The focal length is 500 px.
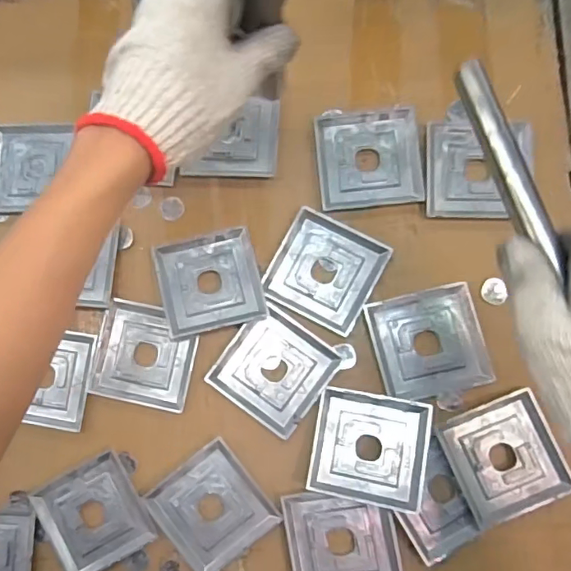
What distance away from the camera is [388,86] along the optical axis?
1.676 ft

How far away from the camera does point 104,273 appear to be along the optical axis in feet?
1.470

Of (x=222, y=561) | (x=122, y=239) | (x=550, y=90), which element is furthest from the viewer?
(x=550, y=90)

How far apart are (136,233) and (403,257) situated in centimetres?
24.6

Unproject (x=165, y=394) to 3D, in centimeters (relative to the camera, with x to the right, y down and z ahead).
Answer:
(-11.0, 10.0, 43.5)

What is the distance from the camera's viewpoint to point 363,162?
0.491m

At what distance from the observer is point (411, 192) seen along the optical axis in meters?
0.486

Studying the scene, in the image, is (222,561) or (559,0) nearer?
(222,561)

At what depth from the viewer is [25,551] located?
0.392 m

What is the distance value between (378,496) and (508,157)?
0.267 m

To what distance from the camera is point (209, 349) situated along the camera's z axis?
44.0 cm

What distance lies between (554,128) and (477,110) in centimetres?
18.5

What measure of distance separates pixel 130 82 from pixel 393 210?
0.270 meters

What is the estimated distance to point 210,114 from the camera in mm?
317

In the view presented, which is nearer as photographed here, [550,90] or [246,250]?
[246,250]

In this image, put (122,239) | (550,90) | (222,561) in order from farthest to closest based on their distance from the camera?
(550,90) > (122,239) > (222,561)

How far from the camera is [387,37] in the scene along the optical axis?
522 mm

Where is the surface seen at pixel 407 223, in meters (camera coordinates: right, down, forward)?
(0.105, -0.053, 0.487)

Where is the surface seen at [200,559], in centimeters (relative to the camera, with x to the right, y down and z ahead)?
(-7.4, 23.8, 40.4)

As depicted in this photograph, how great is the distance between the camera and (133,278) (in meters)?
0.452

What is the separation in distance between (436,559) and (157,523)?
0.234m

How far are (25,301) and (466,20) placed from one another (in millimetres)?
477
